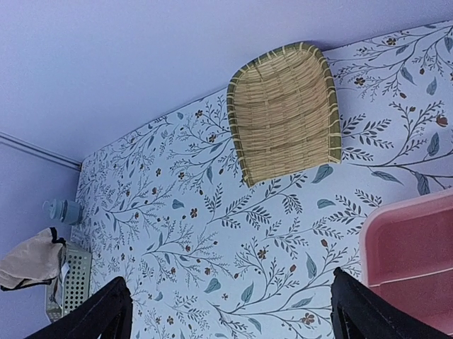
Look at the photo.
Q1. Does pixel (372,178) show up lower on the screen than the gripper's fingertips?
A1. no

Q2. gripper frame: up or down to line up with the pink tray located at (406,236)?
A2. down

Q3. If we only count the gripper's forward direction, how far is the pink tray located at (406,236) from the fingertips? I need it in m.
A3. 0.089 m

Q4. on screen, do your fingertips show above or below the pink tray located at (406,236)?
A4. below

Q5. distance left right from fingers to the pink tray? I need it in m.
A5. 0.191 m right

